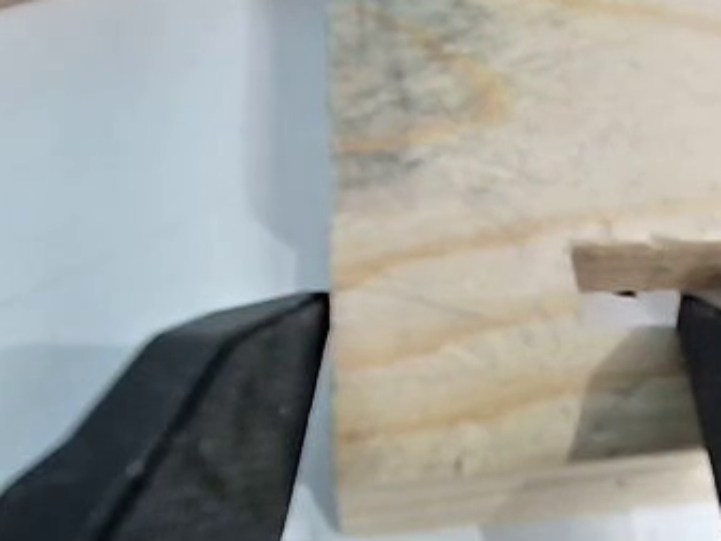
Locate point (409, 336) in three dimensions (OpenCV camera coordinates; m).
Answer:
(0.007, 0.009, 0.093)

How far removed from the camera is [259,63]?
0.148 metres

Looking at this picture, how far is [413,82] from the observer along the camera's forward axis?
0.388 ft

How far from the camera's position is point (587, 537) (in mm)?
95

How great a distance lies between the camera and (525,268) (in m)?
0.096

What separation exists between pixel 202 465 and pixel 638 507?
6.7 centimetres

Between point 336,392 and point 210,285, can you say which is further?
point 210,285

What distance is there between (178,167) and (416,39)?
2.02 inches

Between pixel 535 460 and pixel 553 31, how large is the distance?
84 mm

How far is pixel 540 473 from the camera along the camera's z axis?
0.085m

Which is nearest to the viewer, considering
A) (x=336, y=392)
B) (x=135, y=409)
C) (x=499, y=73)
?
(x=135, y=409)

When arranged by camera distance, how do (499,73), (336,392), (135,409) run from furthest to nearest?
1. (499,73)
2. (336,392)
3. (135,409)

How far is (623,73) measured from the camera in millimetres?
116

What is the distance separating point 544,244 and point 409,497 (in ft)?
0.138

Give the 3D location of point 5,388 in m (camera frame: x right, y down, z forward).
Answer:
(-0.055, 0.019, 0.117)

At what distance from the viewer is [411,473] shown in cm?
8.5

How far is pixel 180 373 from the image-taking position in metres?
0.071

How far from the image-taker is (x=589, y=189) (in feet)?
0.335

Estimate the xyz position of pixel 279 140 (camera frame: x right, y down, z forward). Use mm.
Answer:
(-15, -26, 134)

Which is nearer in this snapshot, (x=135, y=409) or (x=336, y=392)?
(x=135, y=409)

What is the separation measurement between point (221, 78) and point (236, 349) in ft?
0.285

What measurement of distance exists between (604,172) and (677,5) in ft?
0.168

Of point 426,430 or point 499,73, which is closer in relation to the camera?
point 426,430
